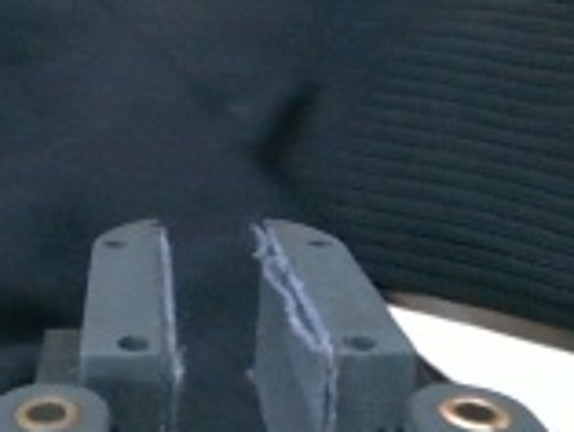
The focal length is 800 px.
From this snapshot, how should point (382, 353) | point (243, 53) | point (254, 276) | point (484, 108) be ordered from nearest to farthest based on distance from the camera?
point (382, 353), point (254, 276), point (484, 108), point (243, 53)

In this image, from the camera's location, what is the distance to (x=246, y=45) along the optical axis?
181 mm

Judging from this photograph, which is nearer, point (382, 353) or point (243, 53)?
point (382, 353)

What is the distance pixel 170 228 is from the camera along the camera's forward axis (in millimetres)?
150

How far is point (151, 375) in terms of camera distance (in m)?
0.071

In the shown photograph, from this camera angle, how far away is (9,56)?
0.643 feet

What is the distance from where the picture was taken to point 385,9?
176 mm

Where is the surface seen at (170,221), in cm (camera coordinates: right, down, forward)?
(-2.3, 0.1, 15.2)

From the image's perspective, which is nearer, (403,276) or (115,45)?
(403,276)

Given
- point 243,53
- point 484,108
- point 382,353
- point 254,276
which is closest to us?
point 382,353

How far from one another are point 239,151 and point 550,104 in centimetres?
5.7

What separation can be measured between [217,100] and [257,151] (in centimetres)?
1.9

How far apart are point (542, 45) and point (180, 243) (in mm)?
77

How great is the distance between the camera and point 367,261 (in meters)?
0.147

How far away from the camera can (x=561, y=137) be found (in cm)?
14.9

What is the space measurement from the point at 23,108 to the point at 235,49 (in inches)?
2.08

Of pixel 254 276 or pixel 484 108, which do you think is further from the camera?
pixel 484 108

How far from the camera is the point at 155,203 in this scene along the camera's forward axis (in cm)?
15.8

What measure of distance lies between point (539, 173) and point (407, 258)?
0.026 metres

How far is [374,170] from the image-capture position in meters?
0.155

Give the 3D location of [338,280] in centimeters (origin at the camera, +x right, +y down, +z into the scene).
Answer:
(0.5, 0.7, 9.1)

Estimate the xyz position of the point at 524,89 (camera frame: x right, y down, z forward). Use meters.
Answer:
(0.042, -0.023, 0.156)
